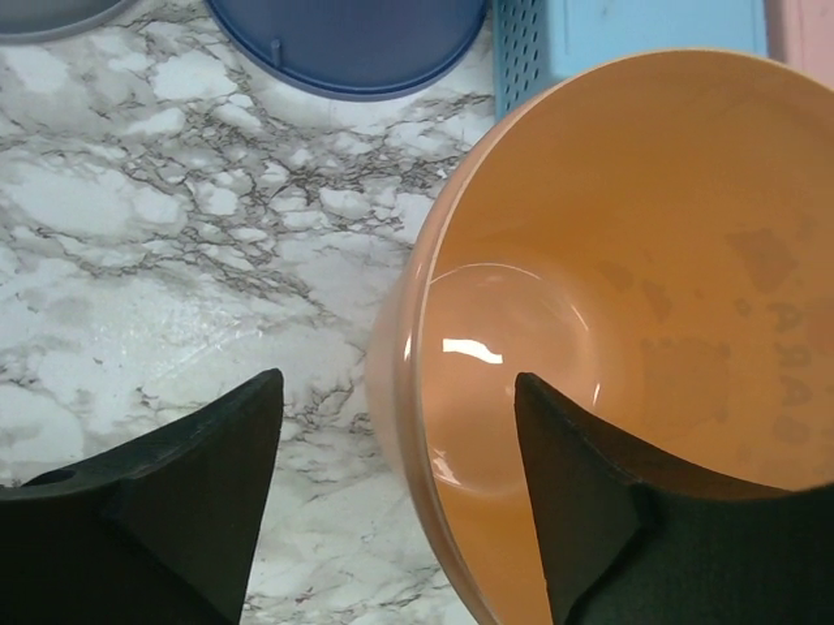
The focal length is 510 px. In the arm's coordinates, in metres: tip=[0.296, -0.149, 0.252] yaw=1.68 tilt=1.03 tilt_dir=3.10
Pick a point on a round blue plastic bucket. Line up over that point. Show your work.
Round blue plastic bucket: at (336, 48)
Spot straight below the gripper: (396, 383)
Error right in the image: about -0.009 m
Error up in the image: about 0.240 m
Image right, in the arm's axes = (cos(yaw), sin(yaw)) = (cos(1.68), sin(1.68)) = (-0.109, 0.994)
Image up, in the arm's axes = (-sin(yaw), cos(yaw)) = (-0.994, -0.109)
Move = error right * image right + error up * image up = -0.009 * (-0.109, 0.994) + 0.240 * (-0.994, -0.109) = (-0.238, -0.035) m
New position = tip + move = (0.296, -0.149) + (-0.238, -0.035) = (0.058, -0.184) m
Length of the move = sqrt((-0.238)^2 + (-0.035)^2) = 0.241 m
Already lined up (within 0.02 m)? 0.241 >= 0.02, so no
